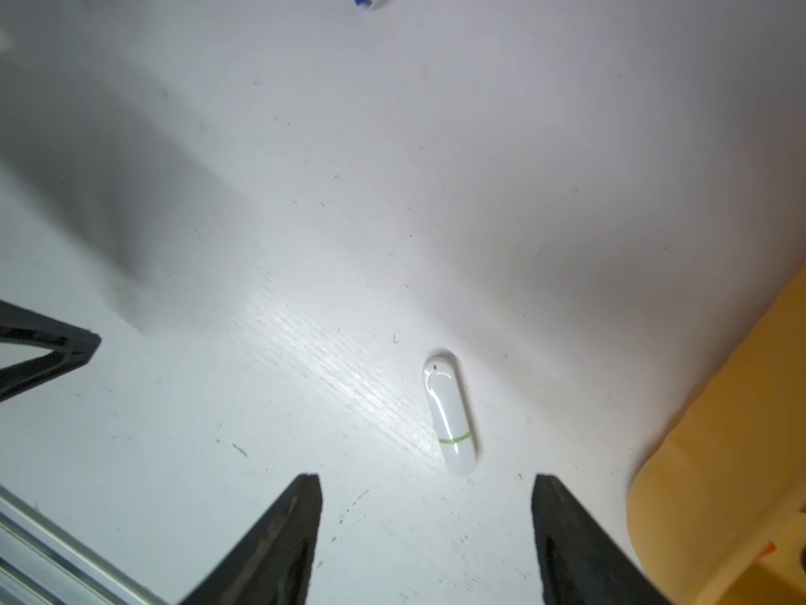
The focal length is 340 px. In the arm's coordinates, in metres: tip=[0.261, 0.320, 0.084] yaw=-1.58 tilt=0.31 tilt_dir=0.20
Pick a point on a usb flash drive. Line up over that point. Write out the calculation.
Usb flash drive: at (449, 414)
Going straight down, the gripper lands at: (427, 386)
Gap right in the picture ≈ 0.011 m
Gap up in the picture ≈ -0.012 m
Picture right, in the arm's axes = (cos(yaw), sin(yaw)) = (cos(-1.58), sin(-1.58)) = (-0.009, -1.000)
Picture up, in the arm's axes = (-sin(yaw), cos(yaw)) = (1.000, -0.009)
Move = gap right * picture right + gap up * picture up = 0.011 * (-0.009, -1.000) + (-0.012) * (1.000, -0.009) = (-0.012, -0.011) m
New position = tip + move = (0.261, 0.320) + (-0.012, -0.011) = (0.249, 0.309) m
Distance to move = sqrt((-0.012)^2 + (-0.011)^2) = 0.016 m
Lined up already (within 0.02 m)? 0.016 < 0.02, so yes
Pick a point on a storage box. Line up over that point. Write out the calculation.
Storage box: at (771, 392)
Going straight down, the gripper lands at: (427, 386)
Gap right in the picture ≈ 0.127 m
Gap up in the picture ≈ 0.015 m
Picture right, in the arm's axes = (cos(yaw), sin(yaw)) = (cos(-1.58), sin(-1.58)) = (-0.009, -1.000)
Picture up, in the arm's axes = (-sin(yaw), cos(yaw)) = (1.000, -0.009)
Move = gap right * picture right + gap up * picture up = 0.127 * (-0.009, -1.000) + 0.015 * (1.000, -0.009) = (0.014, -0.127) m
New position = tip + move = (0.261, 0.320) + (0.014, -0.127) = (0.275, 0.193) m
Distance to move = sqrt(0.014^2 + (-0.127)^2) = 0.128 m
Lined up already (within 0.02 m)? 0.128 >= 0.02, so no
